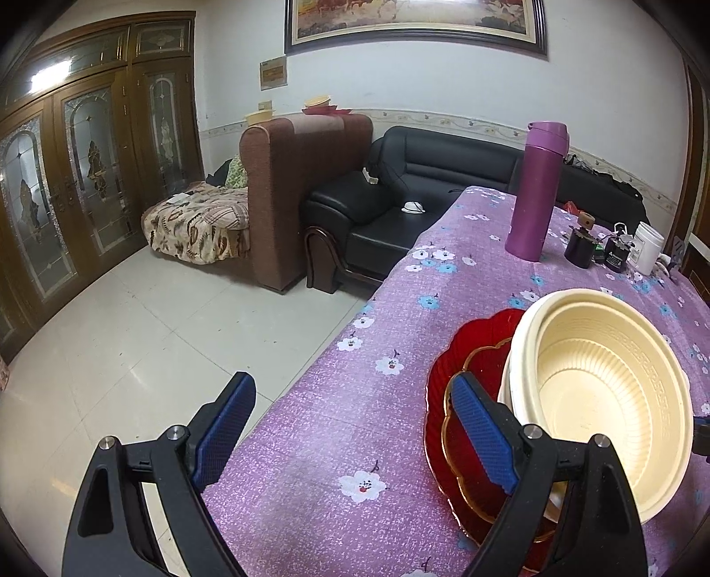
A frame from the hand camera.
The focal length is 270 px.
At what distance from the camera does the black sofa at (399, 195) appear, in metres? Digits only.
1.50
How far into the scene is the tiled floor at (132, 337), counting from the camera, in metres? Digits only.
1.23
Depth to the brown armchair at (301, 187), please. Measure in metres. Digits only.
1.28
How far off is the spot at pixel (555, 258) from whoever took this picture, in metres? Digits only.
0.39
Of the spot at pixel (420, 392) and the spot at pixel (561, 428), which has the smaller depth?
spot at pixel (561, 428)
Along the viewing direction, how far away is the spot at pixel (350, 128), in metres? Digits only.
1.42
